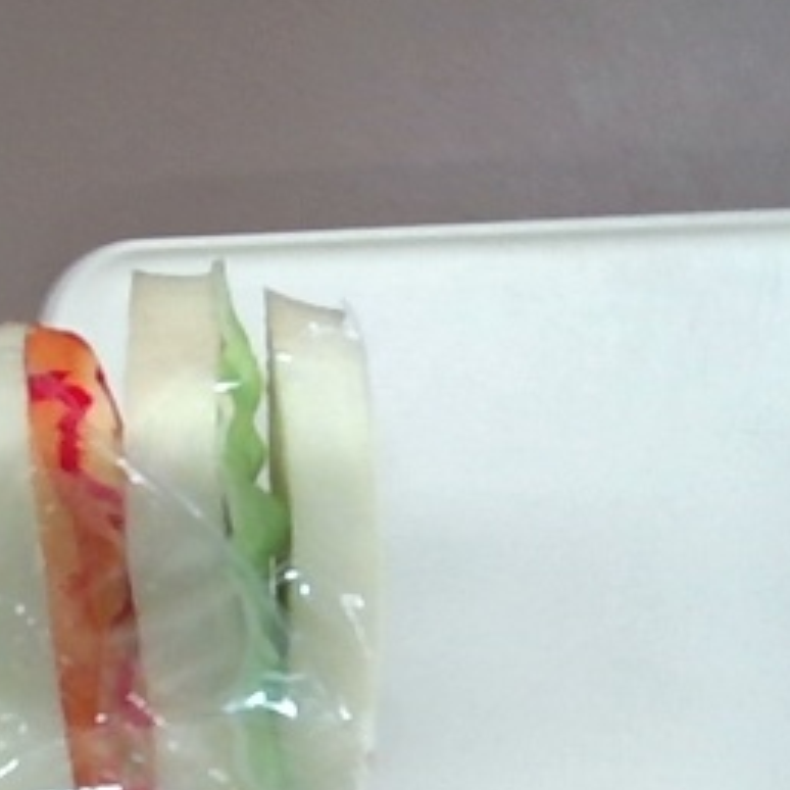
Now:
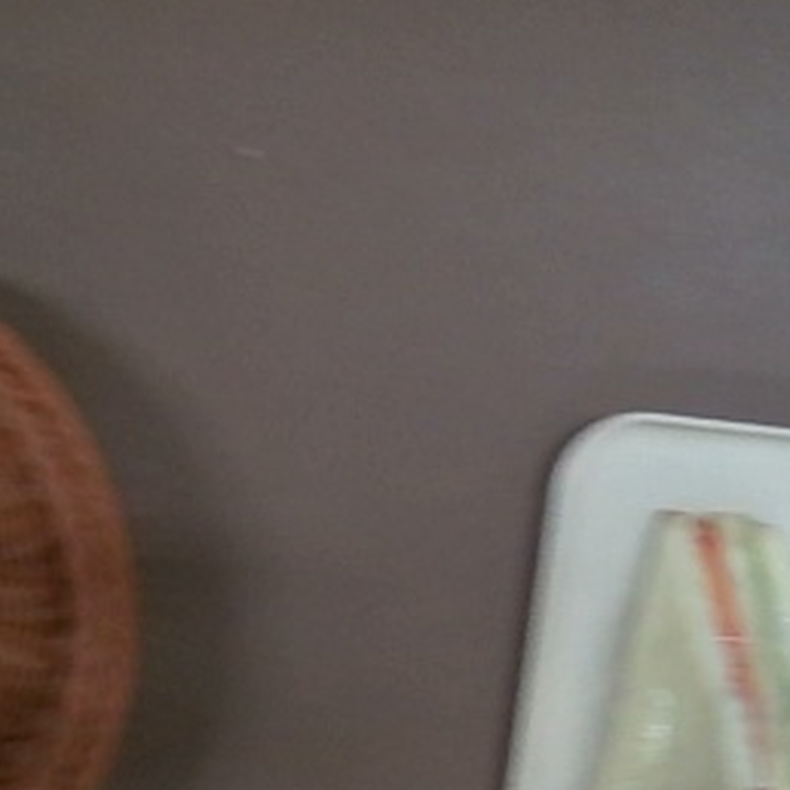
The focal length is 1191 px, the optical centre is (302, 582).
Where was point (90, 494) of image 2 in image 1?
out of view
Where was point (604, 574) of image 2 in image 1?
hidden
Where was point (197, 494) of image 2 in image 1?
out of view
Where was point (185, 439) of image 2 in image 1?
out of view
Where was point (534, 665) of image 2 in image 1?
hidden
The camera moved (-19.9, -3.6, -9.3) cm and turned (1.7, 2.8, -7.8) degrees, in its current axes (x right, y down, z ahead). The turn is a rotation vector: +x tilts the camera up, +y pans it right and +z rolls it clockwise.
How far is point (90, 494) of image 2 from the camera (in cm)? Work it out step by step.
Same point in image 1: out of view, so can't triangulate
Depth ≈ 45.2 cm
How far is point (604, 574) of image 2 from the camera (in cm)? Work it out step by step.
Same point in image 1: hidden, so can't triangulate
Depth ≈ 48.7 cm
